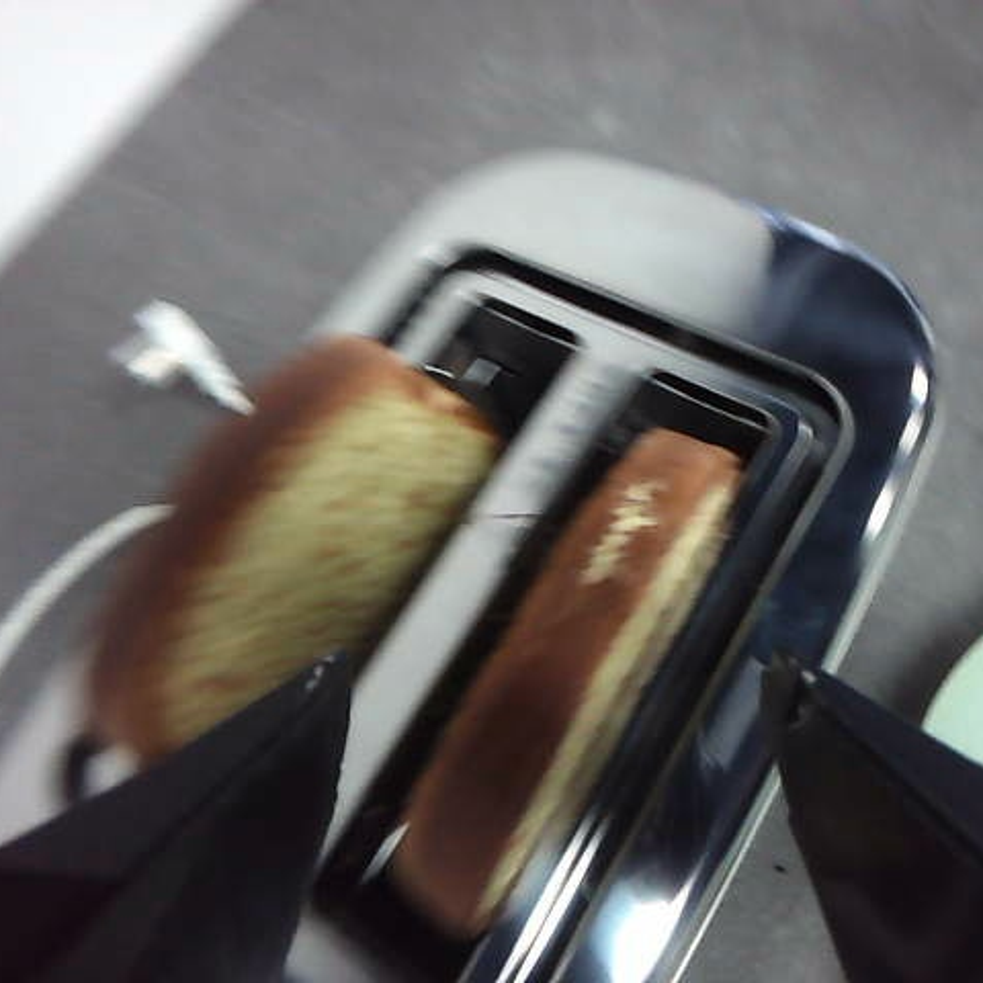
am I lined up on the bread to within 2.9 cm
nope
